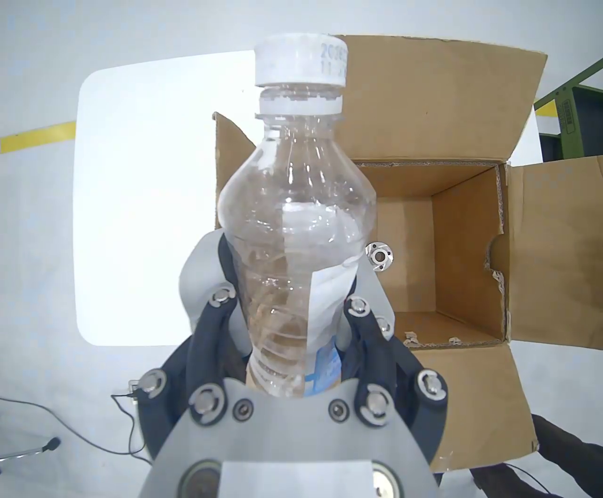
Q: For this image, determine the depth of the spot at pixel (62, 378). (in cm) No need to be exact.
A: around 103 cm
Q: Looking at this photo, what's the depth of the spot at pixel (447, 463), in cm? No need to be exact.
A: around 21 cm
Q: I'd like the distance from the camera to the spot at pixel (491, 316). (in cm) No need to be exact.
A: around 30 cm
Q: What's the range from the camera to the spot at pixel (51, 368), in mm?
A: around 1028 mm
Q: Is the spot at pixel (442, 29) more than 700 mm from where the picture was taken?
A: yep
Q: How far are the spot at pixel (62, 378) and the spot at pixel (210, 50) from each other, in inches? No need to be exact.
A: around 71 in
